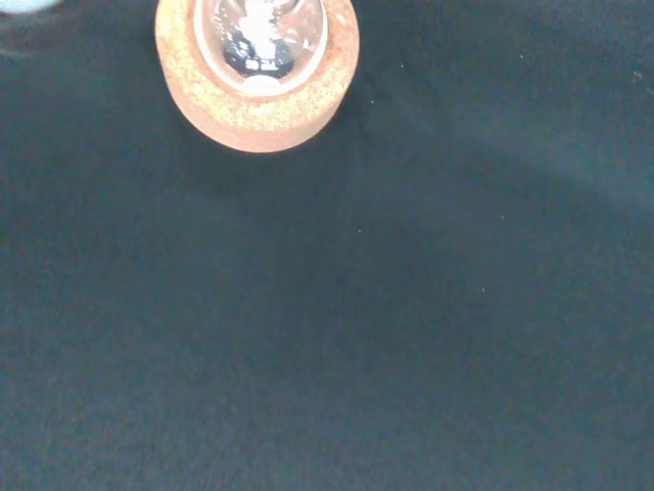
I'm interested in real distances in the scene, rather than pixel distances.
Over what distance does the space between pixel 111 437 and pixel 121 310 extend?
4.9cm

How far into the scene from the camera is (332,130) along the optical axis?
276mm

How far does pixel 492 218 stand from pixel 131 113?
0.163m

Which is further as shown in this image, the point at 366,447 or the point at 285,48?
the point at 366,447

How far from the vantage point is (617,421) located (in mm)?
280

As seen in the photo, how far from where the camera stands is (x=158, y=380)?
0.824ft

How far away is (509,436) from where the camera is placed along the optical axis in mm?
271

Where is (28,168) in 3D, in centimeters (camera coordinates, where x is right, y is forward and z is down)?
(-12.1, 25.3, -3.1)

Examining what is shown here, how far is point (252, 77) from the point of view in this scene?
0.784ft

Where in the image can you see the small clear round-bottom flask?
(260, 32)

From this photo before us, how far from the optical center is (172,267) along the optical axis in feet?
0.844

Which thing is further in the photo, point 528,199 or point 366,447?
point 528,199

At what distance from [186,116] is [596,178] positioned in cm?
18.8

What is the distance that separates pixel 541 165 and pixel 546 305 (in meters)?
0.065

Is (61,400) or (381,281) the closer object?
(61,400)

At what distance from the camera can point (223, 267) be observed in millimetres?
261

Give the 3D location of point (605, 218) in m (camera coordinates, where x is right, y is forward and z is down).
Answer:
(0.128, 0.292, -0.013)

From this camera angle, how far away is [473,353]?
0.274 m
